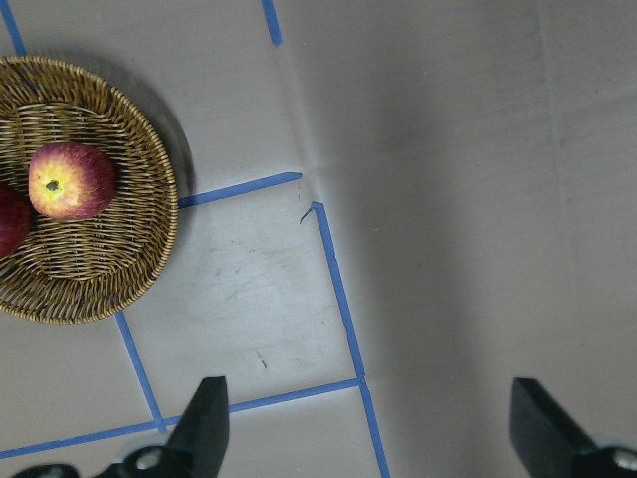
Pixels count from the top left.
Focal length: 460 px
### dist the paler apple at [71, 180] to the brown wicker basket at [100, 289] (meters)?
The 3D distance between the paler apple at [71, 180] and the brown wicker basket at [100, 289] comes to 0.13 m.

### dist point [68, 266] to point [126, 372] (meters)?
The 3D distance between point [68, 266] and point [126, 372] comes to 0.13 m.

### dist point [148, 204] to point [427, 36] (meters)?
The 3D distance between point [148, 204] and point [427, 36] comes to 0.32 m.

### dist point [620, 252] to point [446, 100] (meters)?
The 3D distance between point [620, 252] and point [446, 100] comes to 0.24 m.

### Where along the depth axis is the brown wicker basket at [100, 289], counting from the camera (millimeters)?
The range from the camera to the brown wicker basket at [100, 289] is 476 mm.

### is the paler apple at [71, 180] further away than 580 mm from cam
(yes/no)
No

